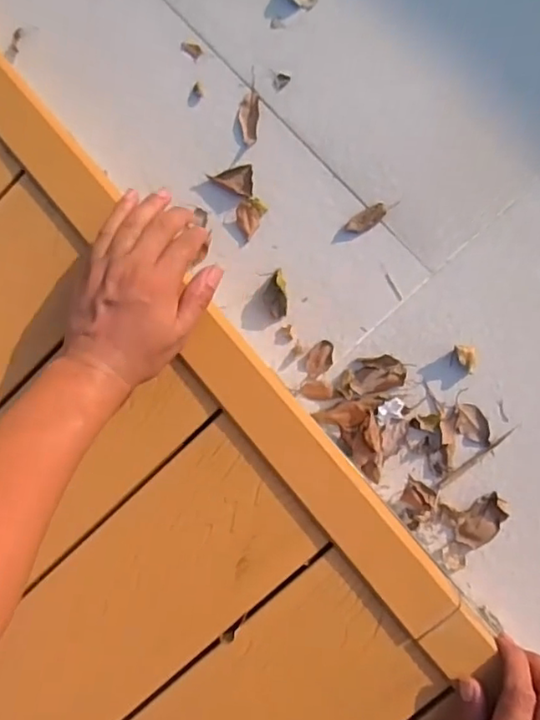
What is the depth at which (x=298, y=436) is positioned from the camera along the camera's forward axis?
0.48m

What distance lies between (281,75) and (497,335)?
307 millimetres

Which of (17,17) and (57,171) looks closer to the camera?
(57,171)

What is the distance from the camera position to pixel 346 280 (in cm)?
52.9

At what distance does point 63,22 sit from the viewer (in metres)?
0.58

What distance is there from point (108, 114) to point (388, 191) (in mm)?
286

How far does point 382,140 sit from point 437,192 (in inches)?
2.71

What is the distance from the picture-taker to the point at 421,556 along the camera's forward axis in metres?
0.47

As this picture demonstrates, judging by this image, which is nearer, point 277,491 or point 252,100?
point 277,491

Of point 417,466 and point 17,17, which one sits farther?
point 17,17

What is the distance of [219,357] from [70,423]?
15.1 cm

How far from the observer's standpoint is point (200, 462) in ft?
1.67

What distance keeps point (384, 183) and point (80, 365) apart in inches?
12.03

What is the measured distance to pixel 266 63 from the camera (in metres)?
0.54

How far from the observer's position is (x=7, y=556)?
31.3cm

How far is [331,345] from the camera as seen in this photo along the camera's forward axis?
0.53m

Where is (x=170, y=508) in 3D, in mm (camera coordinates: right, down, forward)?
(-88, 132, 514)

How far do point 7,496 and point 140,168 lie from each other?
1.170 feet

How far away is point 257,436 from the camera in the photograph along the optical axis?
19.37 inches

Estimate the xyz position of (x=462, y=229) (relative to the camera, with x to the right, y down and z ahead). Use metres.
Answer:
(0.167, -0.113, 0.507)

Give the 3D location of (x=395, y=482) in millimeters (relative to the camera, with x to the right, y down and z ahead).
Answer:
(112, 109, 517)
